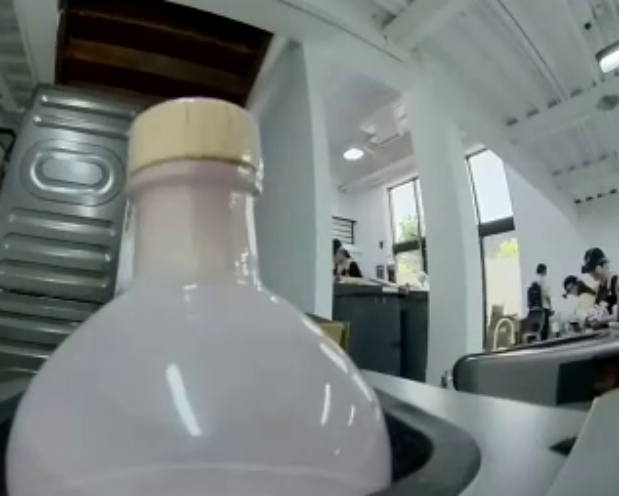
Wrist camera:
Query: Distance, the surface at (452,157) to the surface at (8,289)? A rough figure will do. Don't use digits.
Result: Two hundred twenty-four centimetres
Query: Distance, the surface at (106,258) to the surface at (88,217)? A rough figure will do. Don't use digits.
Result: Sixteen centimetres
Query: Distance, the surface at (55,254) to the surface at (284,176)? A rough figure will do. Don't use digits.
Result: One hundred seventeen centimetres
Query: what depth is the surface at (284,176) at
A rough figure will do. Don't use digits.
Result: One hundred fifty-eight centimetres
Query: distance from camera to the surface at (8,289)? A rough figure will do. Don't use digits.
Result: Sixty-one centimetres
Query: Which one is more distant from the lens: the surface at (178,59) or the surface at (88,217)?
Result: The surface at (178,59)
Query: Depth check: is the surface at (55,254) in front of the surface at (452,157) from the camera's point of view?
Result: Yep
